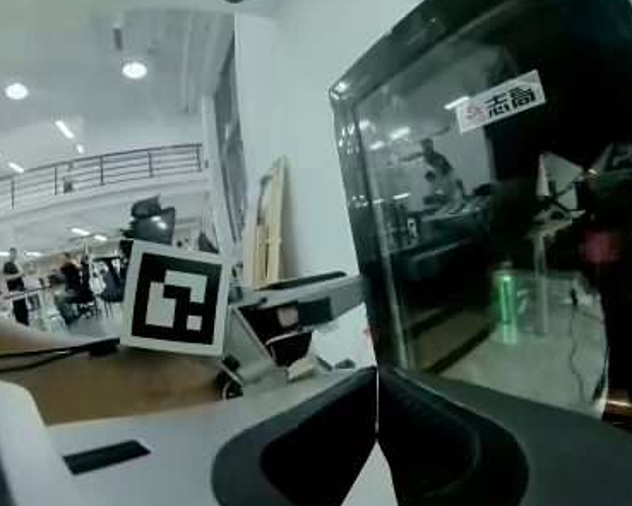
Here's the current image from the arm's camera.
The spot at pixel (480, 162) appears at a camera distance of 14 cm.
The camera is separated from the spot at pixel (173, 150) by 626 cm.
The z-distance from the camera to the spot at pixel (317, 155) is 142 cm.
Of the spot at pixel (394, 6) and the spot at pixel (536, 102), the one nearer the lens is the spot at pixel (536, 102).
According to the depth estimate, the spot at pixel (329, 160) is 132 cm from the camera.
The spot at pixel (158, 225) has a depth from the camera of 216 cm.
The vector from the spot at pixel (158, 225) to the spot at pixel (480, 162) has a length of 250 cm.
